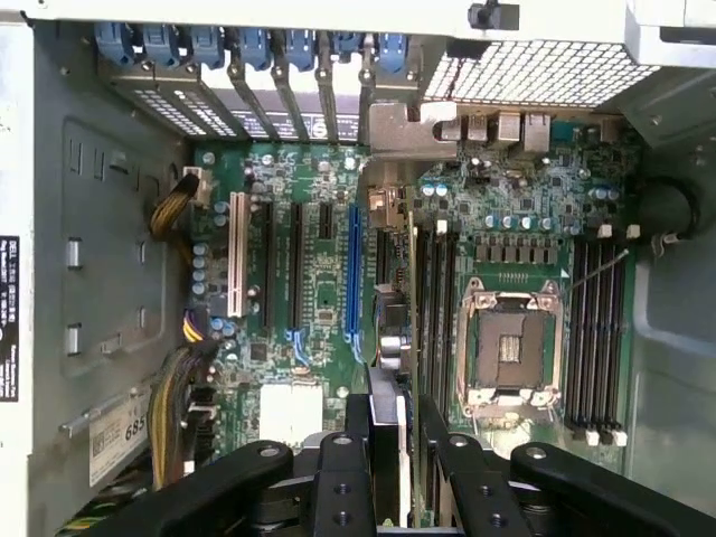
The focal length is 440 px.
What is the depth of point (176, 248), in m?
0.301
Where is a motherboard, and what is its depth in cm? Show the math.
Position in the image: (523, 262)
Edges: (192, 281), (629, 297)
Span in pixels = sqrt((629 - 192)^2 + (297 - 281)^2) = 437 px
True span: about 31.7 cm
Depth = focal length * true span / span in pixels = 440 * 31.7 / 437 = 31.9 cm
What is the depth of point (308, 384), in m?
0.313
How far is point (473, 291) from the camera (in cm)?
31.7
